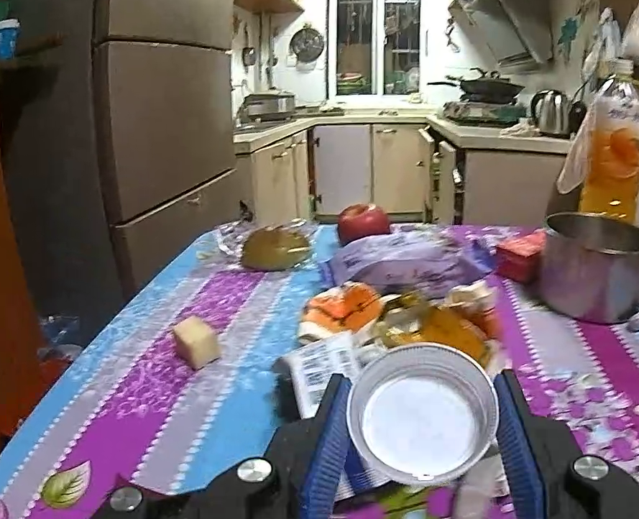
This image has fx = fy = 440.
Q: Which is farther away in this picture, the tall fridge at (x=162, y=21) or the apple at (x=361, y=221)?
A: The tall fridge
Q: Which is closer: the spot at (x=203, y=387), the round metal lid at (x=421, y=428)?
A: The round metal lid at (x=421, y=428)
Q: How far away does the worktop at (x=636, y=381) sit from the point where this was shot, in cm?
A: 30.4 cm
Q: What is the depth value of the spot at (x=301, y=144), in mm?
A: 2497 mm
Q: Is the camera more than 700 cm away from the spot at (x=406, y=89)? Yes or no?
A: No
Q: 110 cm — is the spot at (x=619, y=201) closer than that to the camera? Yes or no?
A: Yes
